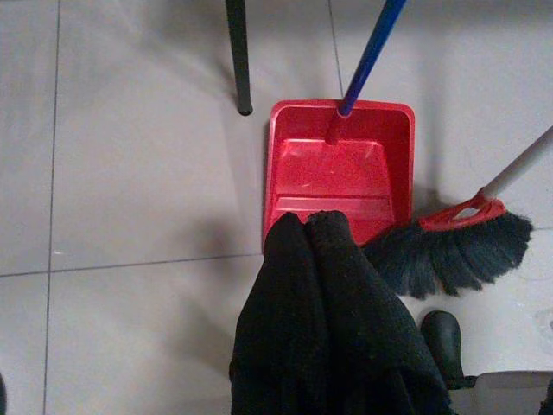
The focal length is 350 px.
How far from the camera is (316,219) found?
0.295 ft

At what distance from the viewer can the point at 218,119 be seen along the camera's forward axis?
627 millimetres

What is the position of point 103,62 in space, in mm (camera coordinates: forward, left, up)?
(644, 329, 262)

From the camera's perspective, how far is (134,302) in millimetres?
581

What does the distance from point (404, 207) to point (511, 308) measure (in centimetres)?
24.4

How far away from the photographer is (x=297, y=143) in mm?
627

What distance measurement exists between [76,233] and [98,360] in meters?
0.22

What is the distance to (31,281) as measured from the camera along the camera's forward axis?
585 millimetres

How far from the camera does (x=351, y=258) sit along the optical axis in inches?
2.85

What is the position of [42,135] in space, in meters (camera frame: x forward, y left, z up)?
(0.624, 0.429, 0.123)

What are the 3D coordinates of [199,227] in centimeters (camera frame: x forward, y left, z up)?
(60.1, 14.0, -4.1)

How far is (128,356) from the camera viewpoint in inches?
22.31

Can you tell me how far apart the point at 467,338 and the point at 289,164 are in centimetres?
41.9

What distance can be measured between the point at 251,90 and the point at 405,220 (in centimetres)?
35.9

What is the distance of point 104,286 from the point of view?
585mm

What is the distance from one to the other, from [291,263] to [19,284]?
0.69 meters

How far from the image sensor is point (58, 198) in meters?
0.61

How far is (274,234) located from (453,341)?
23.69 inches
